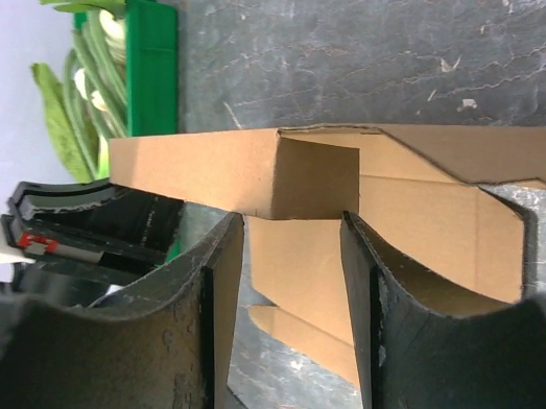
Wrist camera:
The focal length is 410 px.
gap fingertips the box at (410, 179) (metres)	0.125
